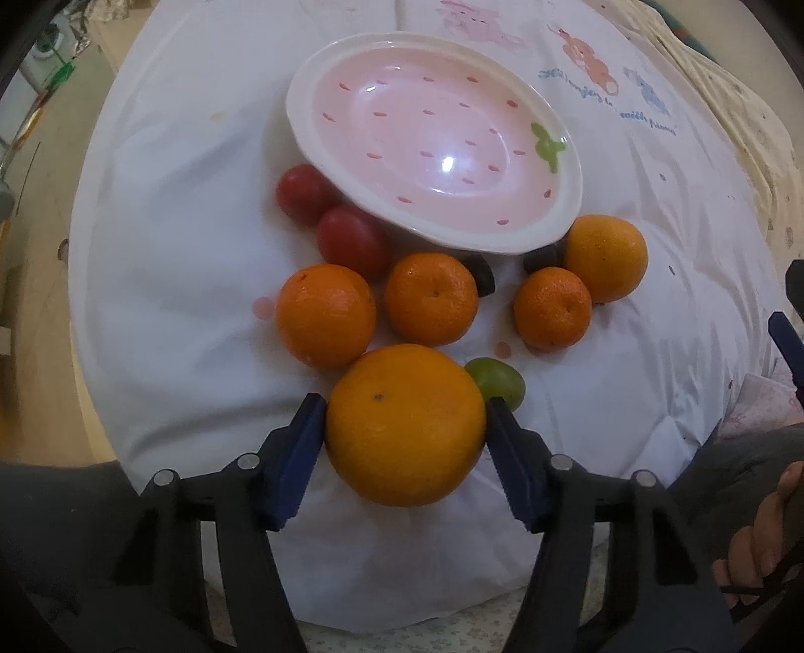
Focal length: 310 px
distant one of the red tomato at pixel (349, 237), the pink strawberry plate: the pink strawberry plate
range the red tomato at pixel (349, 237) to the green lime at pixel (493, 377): 87mm
